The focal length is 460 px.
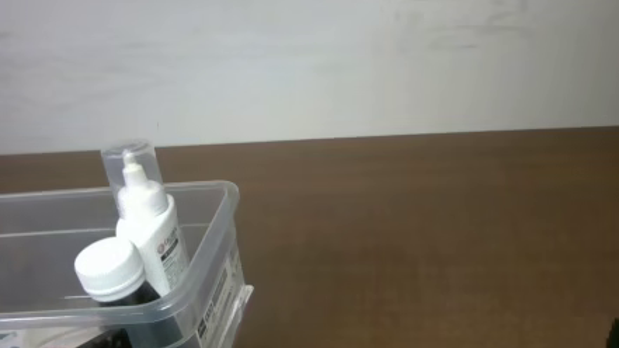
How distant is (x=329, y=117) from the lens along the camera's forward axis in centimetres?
62.5

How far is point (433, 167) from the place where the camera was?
0.522 m

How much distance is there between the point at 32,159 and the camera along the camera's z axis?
71.1cm

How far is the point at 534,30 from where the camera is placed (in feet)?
1.716

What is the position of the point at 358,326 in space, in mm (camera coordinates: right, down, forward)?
(36, 110, 325)

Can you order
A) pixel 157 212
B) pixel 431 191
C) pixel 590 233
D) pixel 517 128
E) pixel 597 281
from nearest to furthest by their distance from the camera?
pixel 157 212
pixel 597 281
pixel 590 233
pixel 431 191
pixel 517 128

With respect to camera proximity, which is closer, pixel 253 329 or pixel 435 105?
pixel 253 329

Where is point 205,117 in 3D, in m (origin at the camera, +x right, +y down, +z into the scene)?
(-0.144, -0.080, 0.660)

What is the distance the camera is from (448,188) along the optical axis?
47.6 cm

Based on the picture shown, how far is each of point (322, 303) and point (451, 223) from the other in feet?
0.494

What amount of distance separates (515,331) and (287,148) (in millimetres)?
399

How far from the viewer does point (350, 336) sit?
12.48 inches

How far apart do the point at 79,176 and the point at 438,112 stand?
0.485 metres

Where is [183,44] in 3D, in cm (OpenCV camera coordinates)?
(-16.3, -16.9, 61.5)

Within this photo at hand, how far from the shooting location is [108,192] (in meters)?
0.349

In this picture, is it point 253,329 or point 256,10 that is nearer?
point 253,329

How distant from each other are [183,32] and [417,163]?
34.4cm

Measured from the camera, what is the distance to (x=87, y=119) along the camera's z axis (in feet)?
2.284

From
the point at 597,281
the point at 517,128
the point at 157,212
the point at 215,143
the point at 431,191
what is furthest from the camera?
the point at 215,143

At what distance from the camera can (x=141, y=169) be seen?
29.0 centimetres

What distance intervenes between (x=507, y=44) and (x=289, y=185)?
12.36 inches

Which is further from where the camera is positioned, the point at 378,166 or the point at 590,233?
the point at 378,166

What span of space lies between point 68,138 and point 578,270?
0.698 metres
